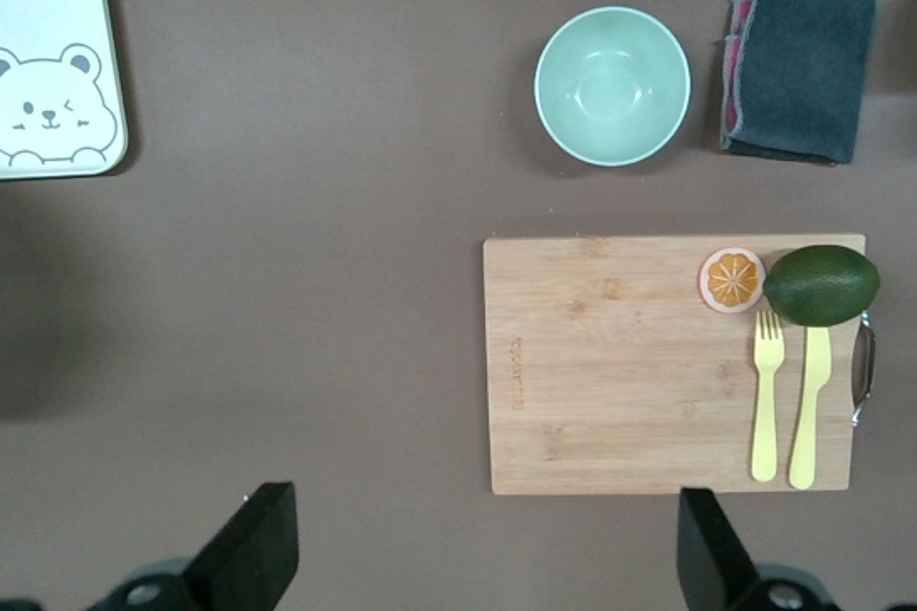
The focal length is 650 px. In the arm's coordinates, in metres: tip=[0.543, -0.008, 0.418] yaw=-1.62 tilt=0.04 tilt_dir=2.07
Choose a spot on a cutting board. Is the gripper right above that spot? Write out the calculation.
Cutting board: pixel (667, 361)
Going straight down, the gripper lands at: (536, 270)
Error right in the picture ~ 0.115 m
Error up in the picture ~ -0.082 m
Picture right, in the arm's axes = (cos(yaw), sin(yaw)) = (cos(-1.62), sin(-1.62)) = (-0.049, -0.999)
Picture up, in the arm's axes = (-sin(yaw), cos(yaw)) = (0.999, -0.049)
Move = error right * picture right + error up * picture up = 0.115 * (-0.049, -0.999) + (-0.082) * (0.999, -0.049) = (-0.088, -0.111) m
Target = tip + move = (0.543, -0.008) + (-0.088, -0.111) = (0.455, -0.119) m
Distance to move = sqrt((-0.088)**2 + (-0.111)**2) = 0.142 m
Lined up (within 0.02 m)? 0.142 >= 0.02, so no
